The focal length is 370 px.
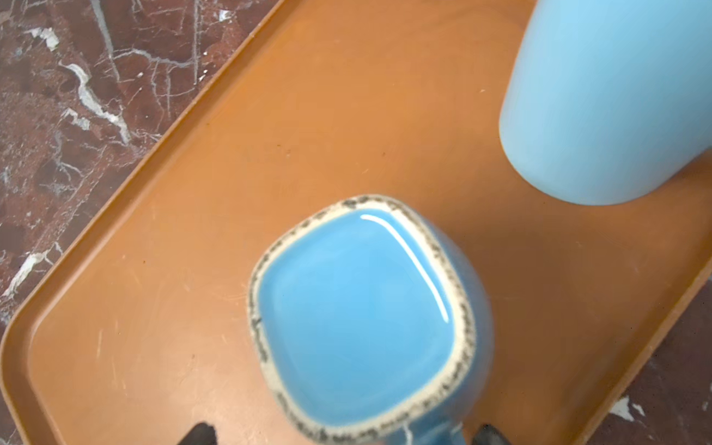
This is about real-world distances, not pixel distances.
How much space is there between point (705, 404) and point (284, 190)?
213mm

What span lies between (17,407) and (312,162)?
0.224m

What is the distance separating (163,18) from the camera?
296 mm

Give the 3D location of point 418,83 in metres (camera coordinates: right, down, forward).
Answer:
(0.036, -0.077, 0.221)

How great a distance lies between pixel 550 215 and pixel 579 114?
0.061 m

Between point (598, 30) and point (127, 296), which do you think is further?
point (127, 296)

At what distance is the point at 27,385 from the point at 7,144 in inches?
7.74

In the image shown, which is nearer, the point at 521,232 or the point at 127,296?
the point at 521,232

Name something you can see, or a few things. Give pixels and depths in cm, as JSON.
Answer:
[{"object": "orange tray", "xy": [178, 240], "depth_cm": 22.6}, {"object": "plain blue mug", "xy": [649, 59], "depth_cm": 10.8}]

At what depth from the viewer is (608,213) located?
0.178 metres

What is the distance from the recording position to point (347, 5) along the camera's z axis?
0.250m

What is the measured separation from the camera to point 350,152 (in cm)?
21.8

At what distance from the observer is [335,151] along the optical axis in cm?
22.0

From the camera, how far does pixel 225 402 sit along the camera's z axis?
0.190 meters

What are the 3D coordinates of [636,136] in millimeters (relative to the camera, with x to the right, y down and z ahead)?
(95, -27, 131)

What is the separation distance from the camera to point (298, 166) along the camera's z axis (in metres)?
0.222

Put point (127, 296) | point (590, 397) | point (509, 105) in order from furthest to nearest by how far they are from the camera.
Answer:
point (127, 296) → point (509, 105) → point (590, 397)

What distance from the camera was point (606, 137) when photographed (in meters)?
0.136
